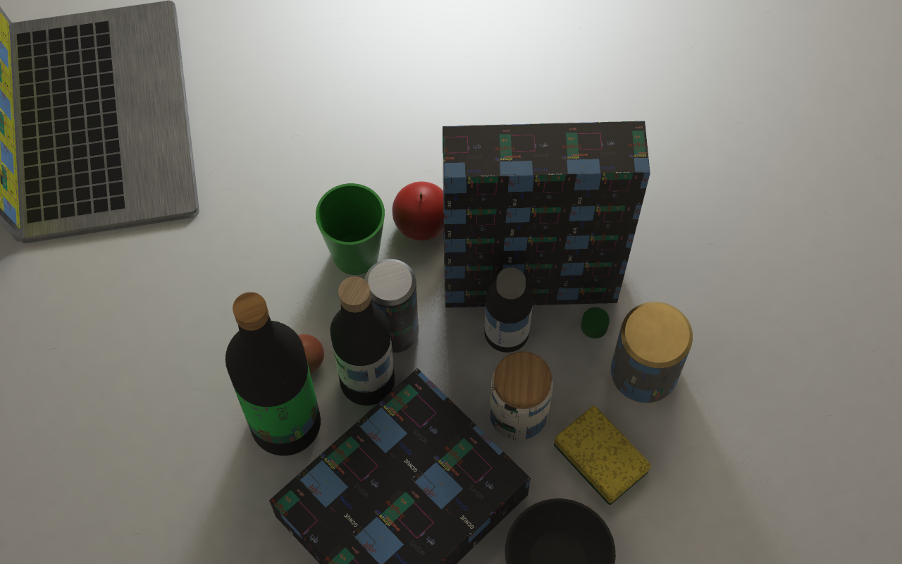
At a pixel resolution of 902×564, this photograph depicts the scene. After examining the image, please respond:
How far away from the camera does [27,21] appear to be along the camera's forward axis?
1.743 m

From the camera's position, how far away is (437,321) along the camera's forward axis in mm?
1585

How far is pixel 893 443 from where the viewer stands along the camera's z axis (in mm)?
1525

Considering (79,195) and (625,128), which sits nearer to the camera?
(625,128)

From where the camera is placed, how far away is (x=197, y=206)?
1635mm

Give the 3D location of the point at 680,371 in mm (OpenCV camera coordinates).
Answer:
(240, 93, 1493)

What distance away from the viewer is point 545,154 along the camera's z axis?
133.7 centimetres

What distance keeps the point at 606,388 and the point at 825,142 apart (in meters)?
0.413

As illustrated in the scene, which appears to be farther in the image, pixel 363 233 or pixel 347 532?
pixel 363 233

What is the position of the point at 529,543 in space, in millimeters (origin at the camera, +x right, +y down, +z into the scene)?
(81, 270, 1471)

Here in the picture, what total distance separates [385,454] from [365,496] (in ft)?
0.160

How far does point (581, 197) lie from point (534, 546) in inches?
14.64

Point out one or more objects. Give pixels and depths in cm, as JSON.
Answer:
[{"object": "can", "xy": [651, 352], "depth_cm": 145.1}]

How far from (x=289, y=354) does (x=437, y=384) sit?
10.10 inches

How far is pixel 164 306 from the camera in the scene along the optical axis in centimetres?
159.4

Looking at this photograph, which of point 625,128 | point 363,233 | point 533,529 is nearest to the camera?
point 625,128

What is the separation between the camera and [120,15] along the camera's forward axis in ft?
5.732

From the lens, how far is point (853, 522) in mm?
1488
